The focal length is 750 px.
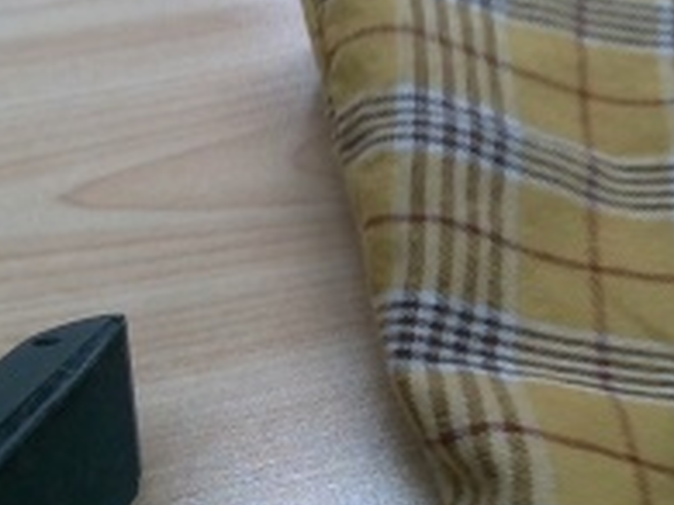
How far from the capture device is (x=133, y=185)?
131 millimetres

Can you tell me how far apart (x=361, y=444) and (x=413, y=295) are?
0.023m

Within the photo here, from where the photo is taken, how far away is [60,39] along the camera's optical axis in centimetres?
15.1

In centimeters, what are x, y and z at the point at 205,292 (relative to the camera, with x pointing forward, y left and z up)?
(11.9, 2.0, -0.6)

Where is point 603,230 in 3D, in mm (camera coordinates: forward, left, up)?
(111, -40, 3)

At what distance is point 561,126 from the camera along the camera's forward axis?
0.381 ft

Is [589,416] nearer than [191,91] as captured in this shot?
Yes

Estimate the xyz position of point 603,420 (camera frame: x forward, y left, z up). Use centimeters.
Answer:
(9.5, -3.5, -2.2)

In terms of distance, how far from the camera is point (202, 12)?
155 millimetres

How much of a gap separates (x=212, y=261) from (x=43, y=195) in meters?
0.032

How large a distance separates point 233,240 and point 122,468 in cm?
4.8

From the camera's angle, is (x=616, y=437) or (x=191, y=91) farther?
(x=191, y=91)

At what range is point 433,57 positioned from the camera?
114 millimetres

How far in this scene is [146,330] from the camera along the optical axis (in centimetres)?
11.5

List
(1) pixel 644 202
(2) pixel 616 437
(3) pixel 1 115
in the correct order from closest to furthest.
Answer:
1. (2) pixel 616 437
2. (1) pixel 644 202
3. (3) pixel 1 115

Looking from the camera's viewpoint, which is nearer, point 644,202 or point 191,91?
point 644,202

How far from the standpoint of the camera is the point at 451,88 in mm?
112

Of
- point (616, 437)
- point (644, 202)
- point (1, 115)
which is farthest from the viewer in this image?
point (1, 115)

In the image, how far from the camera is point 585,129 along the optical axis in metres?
0.117

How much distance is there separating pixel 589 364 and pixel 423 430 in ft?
0.085

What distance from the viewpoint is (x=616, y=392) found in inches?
3.90
